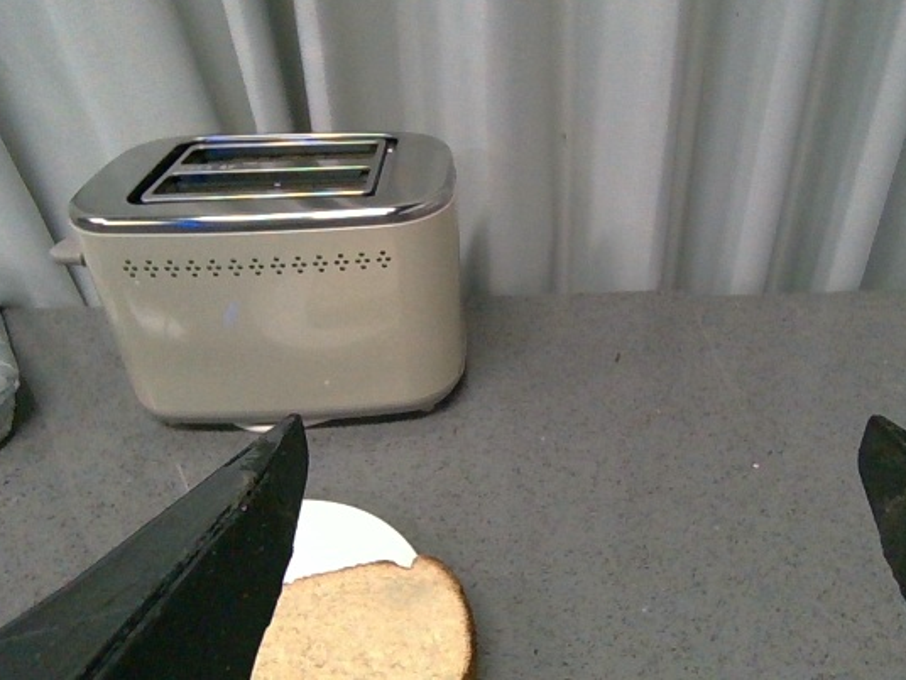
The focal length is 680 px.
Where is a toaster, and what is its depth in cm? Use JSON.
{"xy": [274, 273], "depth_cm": 43.3}
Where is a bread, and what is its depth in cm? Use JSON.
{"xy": [384, 621], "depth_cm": 35.2}
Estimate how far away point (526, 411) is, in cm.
52.8
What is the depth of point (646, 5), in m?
0.547
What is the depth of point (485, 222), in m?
0.652
